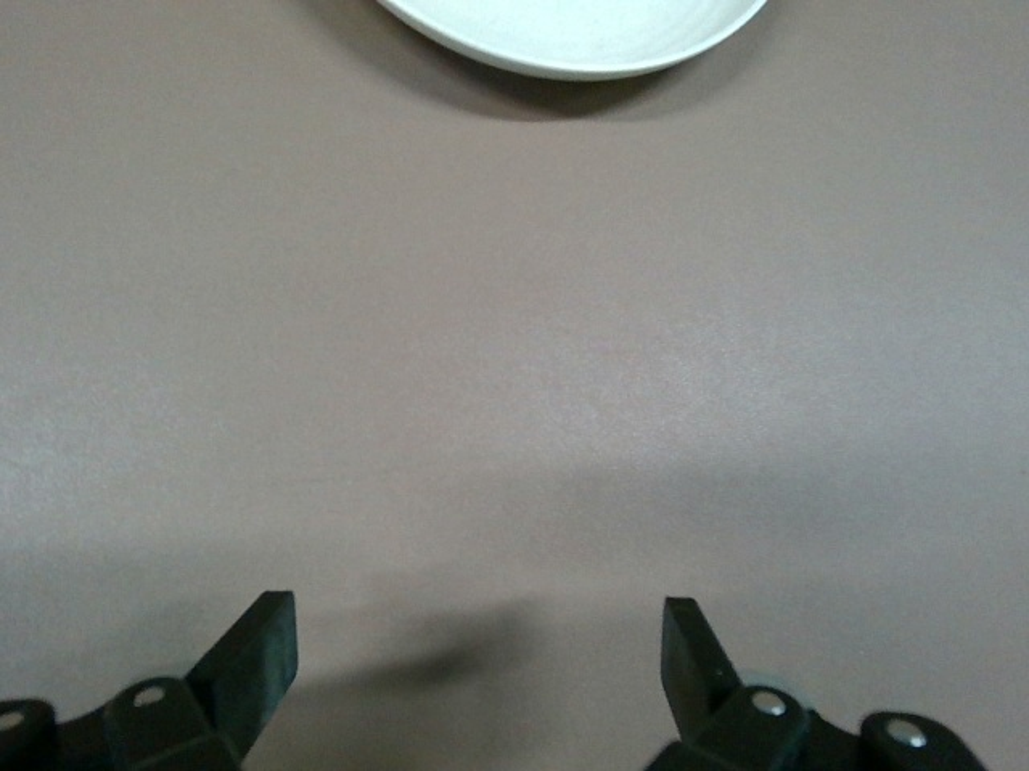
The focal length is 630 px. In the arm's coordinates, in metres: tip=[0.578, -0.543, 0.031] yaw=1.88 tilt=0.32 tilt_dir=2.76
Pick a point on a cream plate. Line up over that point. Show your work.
Cream plate: at (544, 39)
Spot straight below the gripper: (463, 603)
Offset right in the image ≈ 0.029 m
Offset up in the image ≈ 0.203 m
Image right, in the arm's axes = (cos(yaw), sin(yaw)) = (cos(1.88), sin(1.88)) = (-0.304, 0.953)
Image up, in the arm's axes = (-sin(yaw), cos(yaw)) = (-0.953, -0.304)
Move = offset right × image right + offset up × image up = 0.029 × (-0.304, 0.953) + 0.203 × (-0.953, -0.304) = (-0.202, -0.034) m
Target = tip + move = (0.578, -0.543) + (-0.202, -0.034) = (0.376, -0.577) m
Distance to move = √((-0.202)² + (-0.034)²) = 0.205 m
Lined up before the move (within 0.02 m)? 0.205 ≥ 0.02, so no
